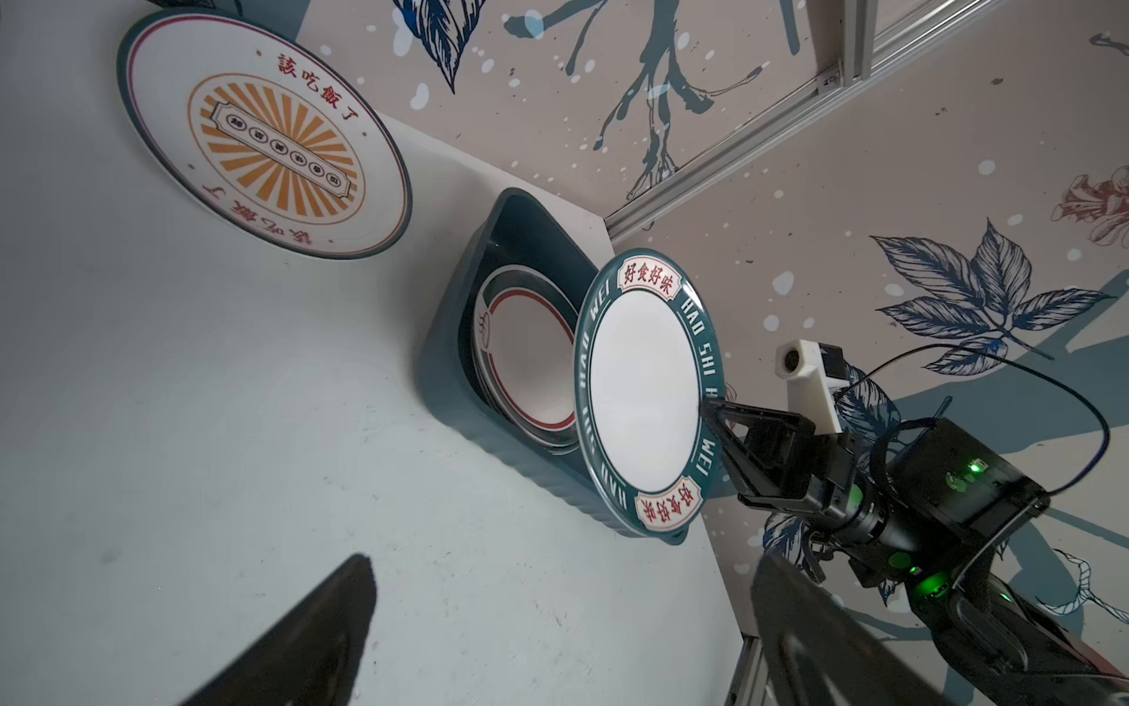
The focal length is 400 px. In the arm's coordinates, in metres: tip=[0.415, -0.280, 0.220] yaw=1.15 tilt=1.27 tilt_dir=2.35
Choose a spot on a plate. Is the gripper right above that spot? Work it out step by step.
Plate: at (249, 119)
Spot straight below the gripper: (252, 619)
Gap right in the picture: about -0.118 m
Gap up in the picture: about 0.270 m
Picture right, in the arm's axes = (cos(yaw), sin(yaw)) = (cos(1.15), sin(1.15)) = (0.408, 0.913)
Picture up, in the arm's axes = (-sin(yaw), cos(yaw)) = (-0.913, 0.408)
Move = gap right * picture right + gap up * picture up = -0.118 * (0.408, 0.913) + 0.270 * (-0.913, 0.408) = (-0.295, 0.002) m
New position = tip + move = (0.415, -0.280) + (-0.295, 0.002) = (0.120, -0.278) m
Length of the move = sqrt((-0.295)^2 + 0.002^2) = 0.295 m
Lined up (within 0.02 m)? 0.295 >= 0.02, so no
